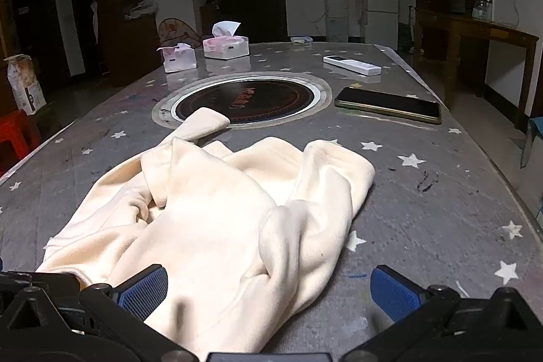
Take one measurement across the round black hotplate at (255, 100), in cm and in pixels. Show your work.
Real size ≈ 24.6 cm
Edge pixels: (175, 106), (315, 97)
Apparent size = √((315 − 175)² + (106 − 97)²) = 140 px
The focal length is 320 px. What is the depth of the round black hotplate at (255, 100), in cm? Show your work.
Depth = focal length × real size ÷ apparent size = 320 × 24.6 ÷ 140 = 56.2 cm
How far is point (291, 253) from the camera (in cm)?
17.0
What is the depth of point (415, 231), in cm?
23.5
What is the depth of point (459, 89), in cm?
265.3
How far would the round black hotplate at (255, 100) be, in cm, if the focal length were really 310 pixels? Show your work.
Depth = focal length × real size ÷ apparent size = 310 × 24.6 ÷ 140 = 54.5 cm
